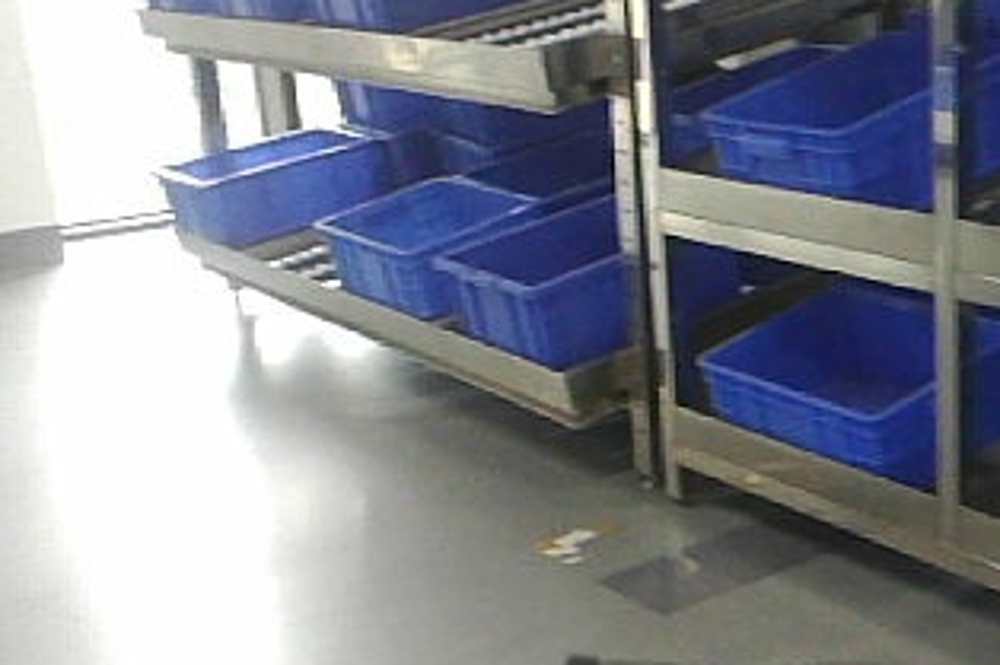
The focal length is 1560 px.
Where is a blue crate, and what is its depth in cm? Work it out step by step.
Location: (250, 195)
Endpoints: (177, 214), (389, 156)
Apparent size = sqrt((389 - 177)^2 + (214 - 156)^2) = 220 px
Physical size ≈ 48.7 cm
Distance = focal length * physical size / apparent size = 1560 * 48.7 / 220 = 345.3 cm
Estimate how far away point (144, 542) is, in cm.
250.8
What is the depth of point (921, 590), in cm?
221.3
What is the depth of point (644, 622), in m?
2.175
